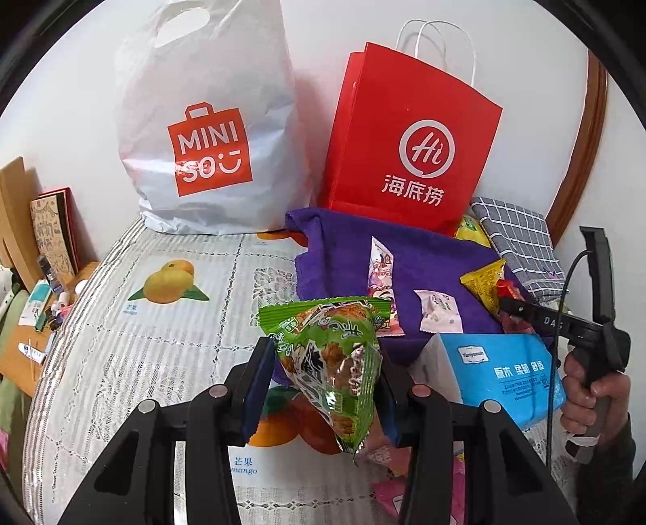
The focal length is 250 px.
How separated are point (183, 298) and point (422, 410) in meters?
0.220

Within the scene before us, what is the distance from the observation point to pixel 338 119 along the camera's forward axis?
30.8cm

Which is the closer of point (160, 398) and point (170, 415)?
point (170, 415)

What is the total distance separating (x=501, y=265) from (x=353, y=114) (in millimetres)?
267

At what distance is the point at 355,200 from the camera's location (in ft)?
1.070

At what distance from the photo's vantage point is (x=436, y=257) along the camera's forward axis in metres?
0.354

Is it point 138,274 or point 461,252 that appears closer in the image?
point 138,274

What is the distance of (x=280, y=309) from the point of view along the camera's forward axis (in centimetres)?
12.5

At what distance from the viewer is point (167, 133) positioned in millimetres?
200

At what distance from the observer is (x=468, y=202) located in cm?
33.5

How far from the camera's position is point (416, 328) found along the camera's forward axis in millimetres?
232

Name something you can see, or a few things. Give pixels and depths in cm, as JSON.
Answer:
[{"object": "fruit-print tablecloth", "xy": [161, 323], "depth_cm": 18.5}, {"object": "blue tissue pack", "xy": [497, 371], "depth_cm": 13.7}, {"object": "green snack packet", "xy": [330, 363], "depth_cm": 8.6}, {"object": "red packet", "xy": [509, 291], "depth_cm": 23.4}, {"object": "red paper bag", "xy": [408, 141], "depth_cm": 26.7}, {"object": "white Miniso plastic bag", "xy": [205, 121], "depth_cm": 19.8}]

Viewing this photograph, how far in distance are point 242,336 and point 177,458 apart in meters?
0.114

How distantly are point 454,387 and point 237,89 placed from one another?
0.305 m

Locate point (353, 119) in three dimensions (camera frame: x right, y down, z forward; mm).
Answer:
(40, -191, 248)

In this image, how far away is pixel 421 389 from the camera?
7.6cm

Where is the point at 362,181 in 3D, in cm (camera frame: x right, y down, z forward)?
(5.7, -13.1, 30.7)
